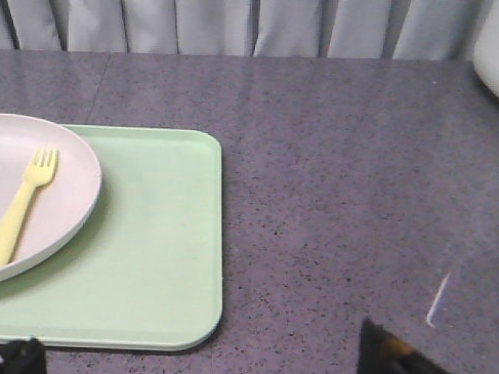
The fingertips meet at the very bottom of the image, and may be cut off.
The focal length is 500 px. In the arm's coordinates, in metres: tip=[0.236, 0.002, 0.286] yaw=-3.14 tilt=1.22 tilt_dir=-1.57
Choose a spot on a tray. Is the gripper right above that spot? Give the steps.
Tray: at (133, 284)
Going straight down, the gripper lands: below the image
Gap right in the image ~ -0.046 m
Gap up in the image ~ 0.188 m
Image right, in the arm's axes = (cos(yaw), sin(yaw)) = (cos(-3.14), sin(-3.14)) = (-1.000, -0.002)
Image up, in the arm's axes = (-sin(yaw), cos(yaw)) = (0.002, -1.000)
Move = gap right * image right + gap up * image up = -0.046 * (-1.000, -0.002) + 0.188 * (0.002, -1.000) = (0.046, -0.188) m
Target = tip + move = (0.236, 0.002) + (0.046, -0.188) = (0.282, -0.186) m
Length of the move = sqrt(0.046**2 + (-0.188)**2) = 0.194 m
Lined up (within 0.02 m)? 0.194 >= 0.02, so no
